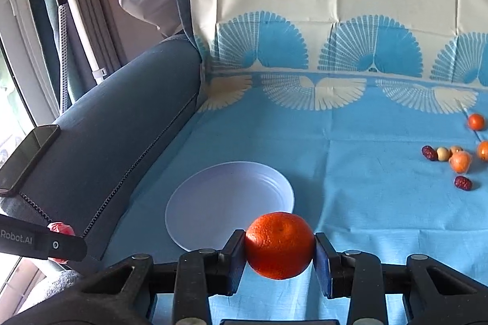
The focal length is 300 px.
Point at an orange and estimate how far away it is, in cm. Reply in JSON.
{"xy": [280, 245], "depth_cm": 12.5}
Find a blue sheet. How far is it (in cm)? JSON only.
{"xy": [404, 220], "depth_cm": 40.0}
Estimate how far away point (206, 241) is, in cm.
40.3
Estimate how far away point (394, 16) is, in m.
0.630
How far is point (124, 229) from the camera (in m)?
0.419
